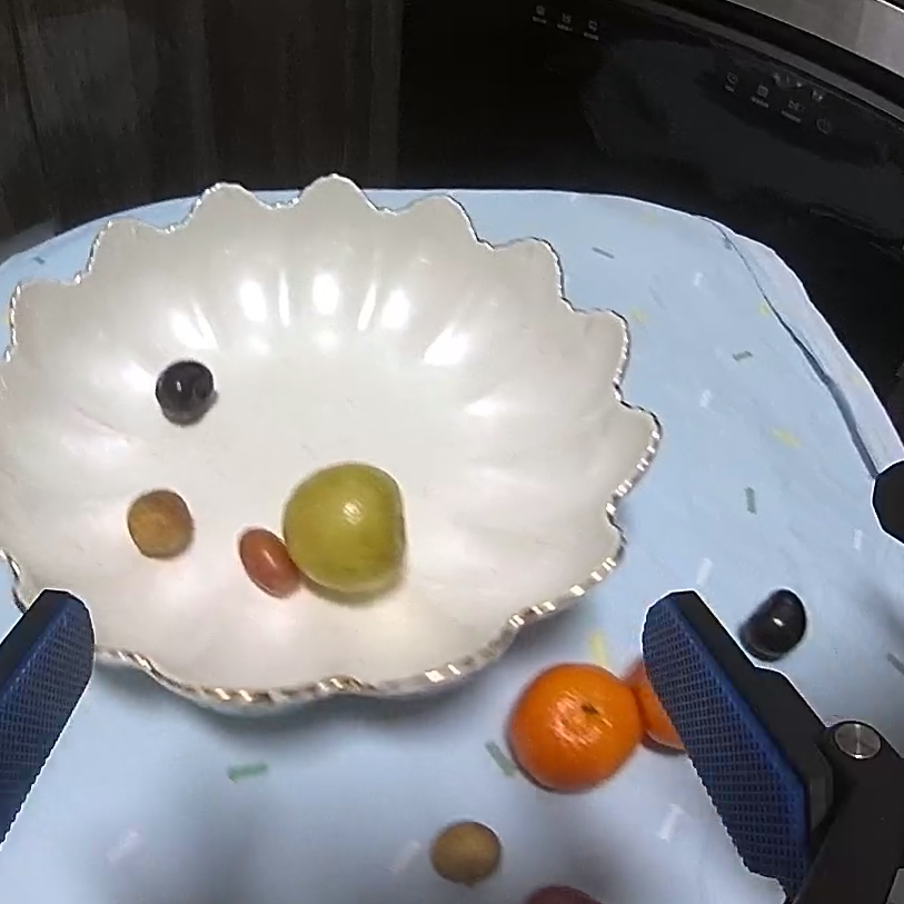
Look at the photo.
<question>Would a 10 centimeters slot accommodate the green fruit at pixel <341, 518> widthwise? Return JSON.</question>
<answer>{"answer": true}</answer>
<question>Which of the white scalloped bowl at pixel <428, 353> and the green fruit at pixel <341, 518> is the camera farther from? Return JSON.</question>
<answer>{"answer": "white scalloped bowl"}</answer>
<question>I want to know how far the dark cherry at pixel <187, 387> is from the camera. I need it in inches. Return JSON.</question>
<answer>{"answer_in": 12.2}</answer>
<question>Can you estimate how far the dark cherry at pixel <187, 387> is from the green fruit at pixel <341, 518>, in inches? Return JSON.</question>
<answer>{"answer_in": 4.6}</answer>
